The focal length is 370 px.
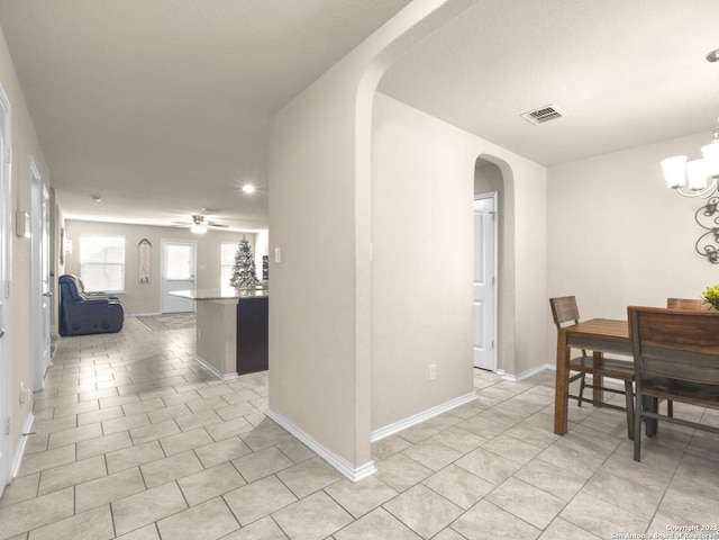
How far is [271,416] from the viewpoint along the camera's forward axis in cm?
283

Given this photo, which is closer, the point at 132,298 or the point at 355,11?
the point at 355,11

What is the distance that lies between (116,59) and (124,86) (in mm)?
346

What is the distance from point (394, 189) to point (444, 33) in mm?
975

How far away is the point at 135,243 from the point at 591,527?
1051cm

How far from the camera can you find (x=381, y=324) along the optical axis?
8.31 feet

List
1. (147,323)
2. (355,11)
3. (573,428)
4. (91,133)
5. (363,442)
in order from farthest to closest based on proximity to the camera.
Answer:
(147,323)
(91,133)
(573,428)
(363,442)
(355,11)

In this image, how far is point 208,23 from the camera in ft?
5.95

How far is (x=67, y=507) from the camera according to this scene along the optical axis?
1768 mm

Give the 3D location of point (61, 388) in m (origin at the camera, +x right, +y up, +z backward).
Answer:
(-2.90, -1.15, -3.56)

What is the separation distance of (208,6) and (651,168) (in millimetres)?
3978

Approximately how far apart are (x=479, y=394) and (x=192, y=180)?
4.46 metres

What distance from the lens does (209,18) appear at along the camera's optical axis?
1.78 m

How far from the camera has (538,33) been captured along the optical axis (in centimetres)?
189

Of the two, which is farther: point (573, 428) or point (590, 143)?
point (590, 143)

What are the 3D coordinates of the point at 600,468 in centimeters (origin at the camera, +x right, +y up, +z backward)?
(139, -115, -212)

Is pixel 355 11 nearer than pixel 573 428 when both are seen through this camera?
Yes

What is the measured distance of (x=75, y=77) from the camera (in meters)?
2.33

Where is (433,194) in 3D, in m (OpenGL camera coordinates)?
(0.58, 0.60, -2.88)

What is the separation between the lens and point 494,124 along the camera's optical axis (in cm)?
305

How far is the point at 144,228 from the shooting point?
31.3ft

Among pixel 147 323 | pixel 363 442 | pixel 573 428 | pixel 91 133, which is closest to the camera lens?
pixel 363 442

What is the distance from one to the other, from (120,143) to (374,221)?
282 centimetres
